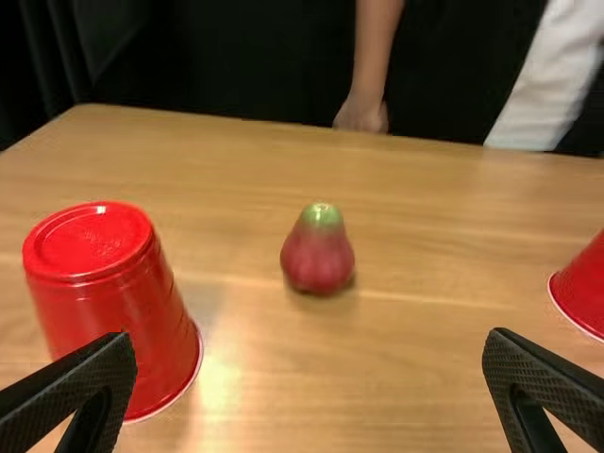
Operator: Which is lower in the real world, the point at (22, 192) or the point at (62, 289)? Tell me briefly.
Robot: Of the point at (22, 192) and the point at (62, 289), the point at (22, 192) is lower.
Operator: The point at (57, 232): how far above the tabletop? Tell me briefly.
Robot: Relative to the tabletop, the height of the point at (57, 232) is 11.1 cm.
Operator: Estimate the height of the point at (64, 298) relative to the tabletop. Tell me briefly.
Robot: Relative to the tabletop, the height of the point at (64, 298) is 9.8 cm.
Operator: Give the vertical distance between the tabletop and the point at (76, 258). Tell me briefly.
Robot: Relative to the tabletop, the height of the point at (76, 258) is 11.0 cm.
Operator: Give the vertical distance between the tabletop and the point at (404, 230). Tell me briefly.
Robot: The point at (404, 230) is 0.0 cm above the tabletop.
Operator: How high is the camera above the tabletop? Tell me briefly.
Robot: The camera is 24.4 cm above the tabletop.
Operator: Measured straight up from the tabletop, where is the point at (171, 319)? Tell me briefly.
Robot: Measured up from the tabletop, the point at (171, 319) is at 5.5 cm.
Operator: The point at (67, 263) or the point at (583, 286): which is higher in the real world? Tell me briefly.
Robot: Of the point at (67, 263) and the point at (583, 286), the point at (67, 263) is higher.
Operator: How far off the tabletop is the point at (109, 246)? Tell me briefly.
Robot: Measured up from the tabletop, the point at (109, 246) is at 11.0 cm.
